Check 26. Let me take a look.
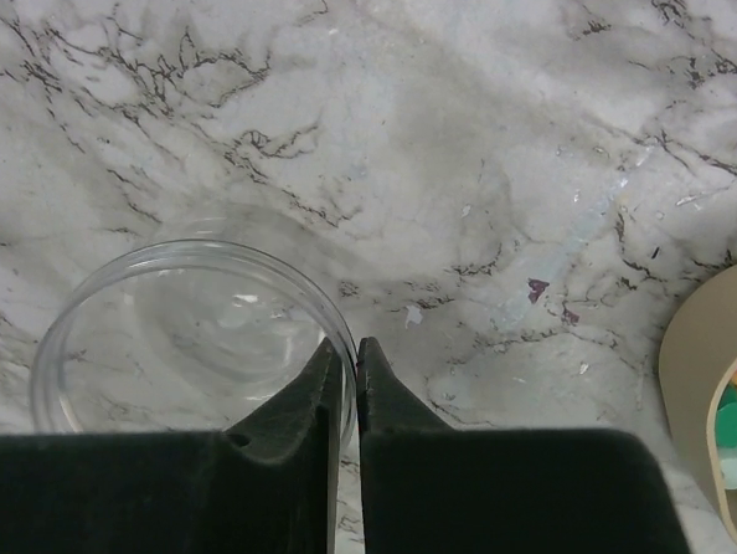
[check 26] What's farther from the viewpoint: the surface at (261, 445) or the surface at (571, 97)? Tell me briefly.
The surface at (571, 97), it's more distant.
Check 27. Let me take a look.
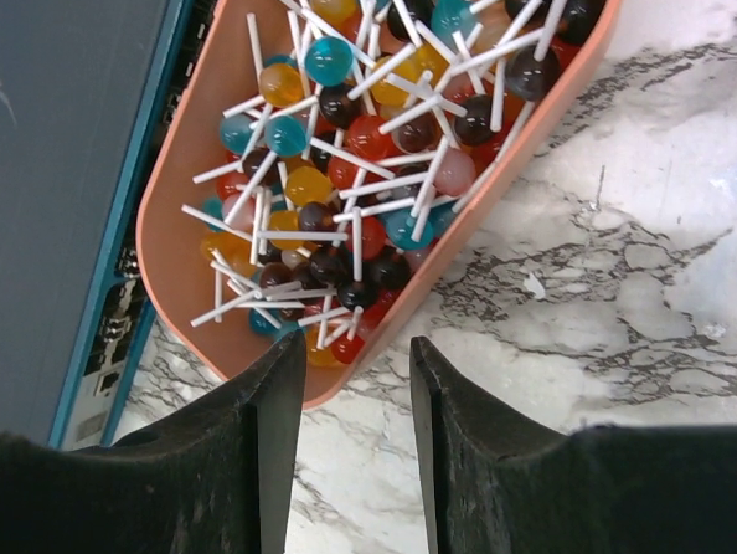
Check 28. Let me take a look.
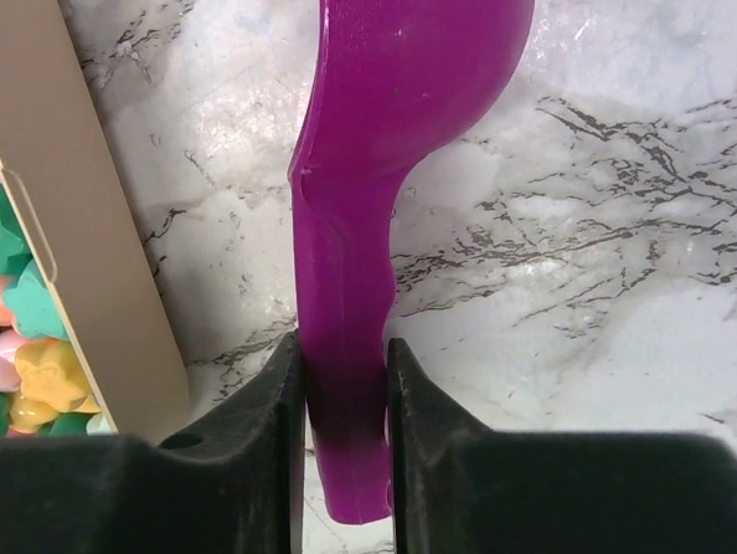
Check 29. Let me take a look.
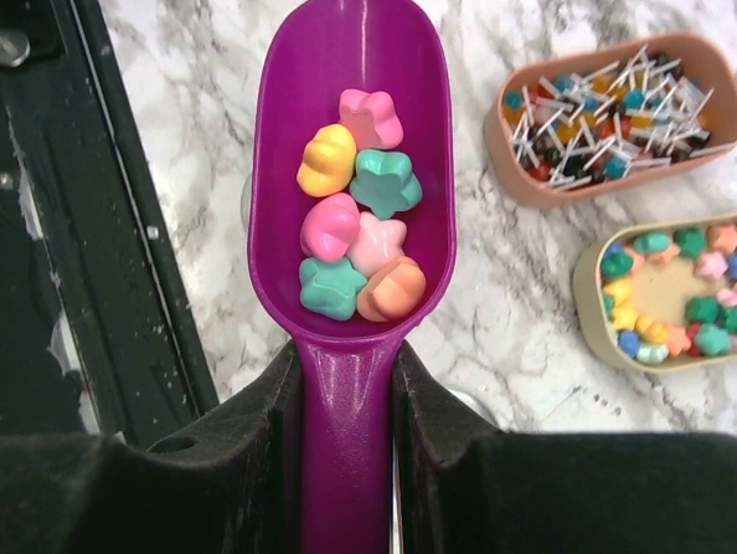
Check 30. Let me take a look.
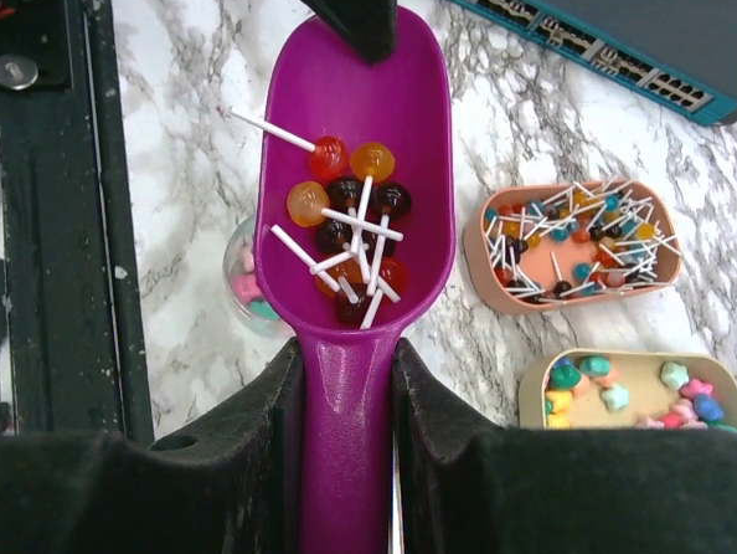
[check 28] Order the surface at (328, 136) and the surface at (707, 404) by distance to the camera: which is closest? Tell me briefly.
The surface at (328, 136) sits closer.
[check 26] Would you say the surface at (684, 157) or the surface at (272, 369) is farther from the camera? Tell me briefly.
Farther: the surface at (272, 369)
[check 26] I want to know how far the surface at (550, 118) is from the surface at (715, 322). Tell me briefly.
Roughly 81 mm in a straight line.
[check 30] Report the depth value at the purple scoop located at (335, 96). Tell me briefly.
The camera is 169 mm from the purple scoop located at (335, 96).
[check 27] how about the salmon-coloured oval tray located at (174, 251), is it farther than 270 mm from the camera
nope
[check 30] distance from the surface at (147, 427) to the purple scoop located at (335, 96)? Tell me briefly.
Straight line: 270 mm.
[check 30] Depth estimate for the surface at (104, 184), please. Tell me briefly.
369 mm from the camera.
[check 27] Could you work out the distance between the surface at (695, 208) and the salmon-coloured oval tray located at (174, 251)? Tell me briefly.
The distance is about 183 mm.
